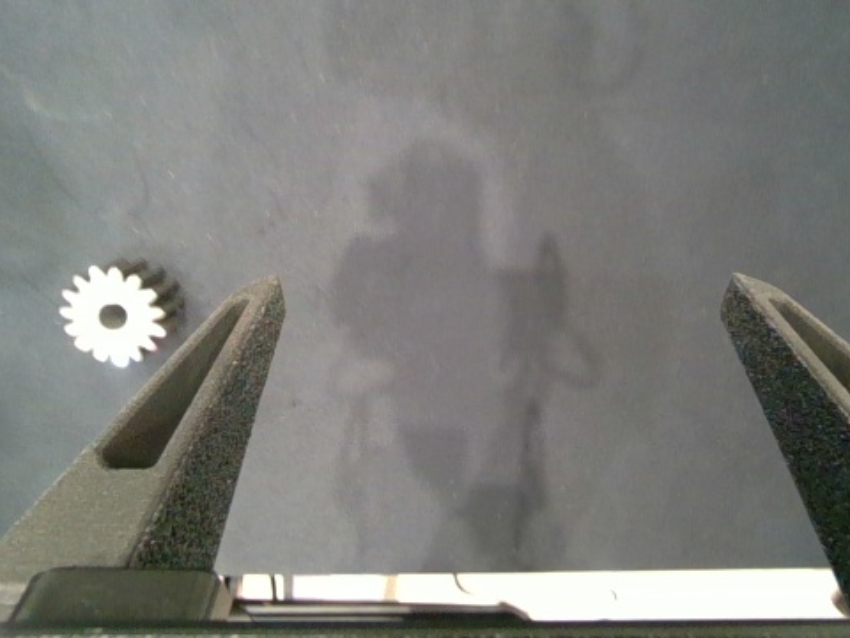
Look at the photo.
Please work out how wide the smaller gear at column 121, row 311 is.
0.057 m
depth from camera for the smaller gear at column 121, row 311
0.299 m
